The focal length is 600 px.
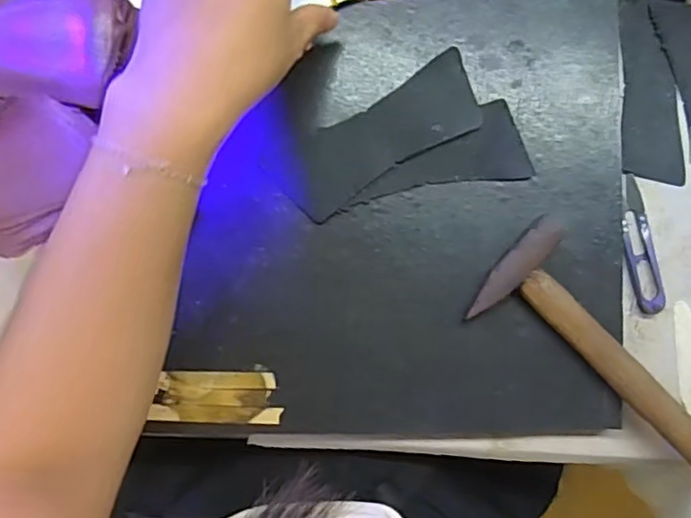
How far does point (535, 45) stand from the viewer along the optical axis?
15.22 inches

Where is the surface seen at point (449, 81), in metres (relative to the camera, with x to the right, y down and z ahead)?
(0.068, -0.114, 0.384)

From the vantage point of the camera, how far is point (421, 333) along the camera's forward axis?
387 millimetres

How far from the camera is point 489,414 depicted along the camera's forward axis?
38.6 centimetres

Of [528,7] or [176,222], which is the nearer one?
[176,222]

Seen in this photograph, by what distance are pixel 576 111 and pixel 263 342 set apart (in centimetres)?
25.2

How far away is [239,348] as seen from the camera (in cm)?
39.4

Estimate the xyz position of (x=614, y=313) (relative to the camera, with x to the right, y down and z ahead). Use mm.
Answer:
(179, 36, 374)

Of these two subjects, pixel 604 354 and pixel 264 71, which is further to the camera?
pixel 604 354

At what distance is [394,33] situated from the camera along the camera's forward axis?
1.293 ft

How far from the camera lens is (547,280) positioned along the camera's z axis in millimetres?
364

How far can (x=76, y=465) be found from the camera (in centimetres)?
30.0

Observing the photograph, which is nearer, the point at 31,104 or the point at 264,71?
the point at 264,71

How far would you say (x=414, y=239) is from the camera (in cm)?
38.8

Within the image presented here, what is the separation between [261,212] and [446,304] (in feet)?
0.429

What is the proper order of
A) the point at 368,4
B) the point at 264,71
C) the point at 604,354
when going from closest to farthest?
1. the point at 264,71
2. the point at 604,354
3. the point at 368,4

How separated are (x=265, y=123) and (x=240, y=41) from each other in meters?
0.110

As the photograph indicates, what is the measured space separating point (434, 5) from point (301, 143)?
124mm

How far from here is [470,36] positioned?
1.278 feet

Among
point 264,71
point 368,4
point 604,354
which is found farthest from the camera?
point 368,4

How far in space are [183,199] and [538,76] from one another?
0.236 metres

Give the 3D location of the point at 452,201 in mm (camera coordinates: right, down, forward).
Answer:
(71, -38, 386)

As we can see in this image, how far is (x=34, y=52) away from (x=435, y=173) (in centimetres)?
23.0
